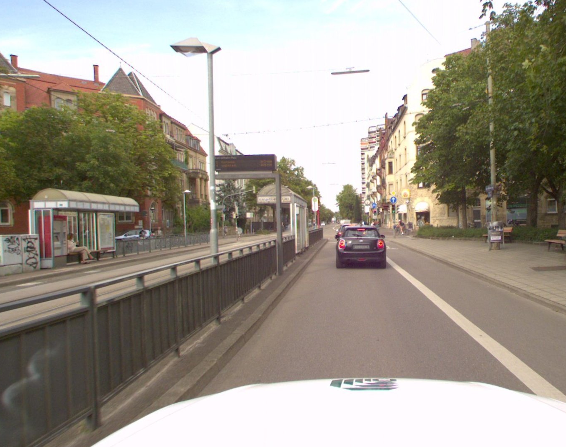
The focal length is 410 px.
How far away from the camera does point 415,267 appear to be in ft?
43.9

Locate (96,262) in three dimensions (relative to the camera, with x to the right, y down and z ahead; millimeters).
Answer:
(-7663, 1661, 19127)

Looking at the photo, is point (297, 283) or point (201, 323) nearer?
point (201, 323)

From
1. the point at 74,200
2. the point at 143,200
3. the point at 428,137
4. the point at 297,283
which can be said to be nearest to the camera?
the point at 297,283

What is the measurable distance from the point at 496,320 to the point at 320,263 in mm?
9594

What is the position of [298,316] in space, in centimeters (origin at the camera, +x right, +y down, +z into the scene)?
(29, 148, 661)

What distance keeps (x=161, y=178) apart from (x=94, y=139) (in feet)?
49.6

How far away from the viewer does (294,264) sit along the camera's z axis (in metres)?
13.7

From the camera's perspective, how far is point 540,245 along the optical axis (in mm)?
16741

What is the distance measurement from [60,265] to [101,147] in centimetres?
1750

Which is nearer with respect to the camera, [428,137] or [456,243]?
[456,243]

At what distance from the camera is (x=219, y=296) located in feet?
19.5

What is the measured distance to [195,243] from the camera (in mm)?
33469

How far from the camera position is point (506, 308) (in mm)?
6535

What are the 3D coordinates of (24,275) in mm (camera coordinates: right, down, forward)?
(-8162, 1676, 15062)

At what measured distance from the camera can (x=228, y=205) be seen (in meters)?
67.3

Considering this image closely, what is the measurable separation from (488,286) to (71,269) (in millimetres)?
13877

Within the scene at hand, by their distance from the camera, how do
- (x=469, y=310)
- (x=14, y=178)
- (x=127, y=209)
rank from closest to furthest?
1. (x=469, y=310)
2. (x=127, y=209)
3. (x=14, y=178)

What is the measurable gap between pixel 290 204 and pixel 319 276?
232 inches

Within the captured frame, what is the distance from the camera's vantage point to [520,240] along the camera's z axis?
1892cm

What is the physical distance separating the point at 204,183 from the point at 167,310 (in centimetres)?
7063

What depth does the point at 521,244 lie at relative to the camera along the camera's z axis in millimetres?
18001

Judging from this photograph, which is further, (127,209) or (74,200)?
(127,209)
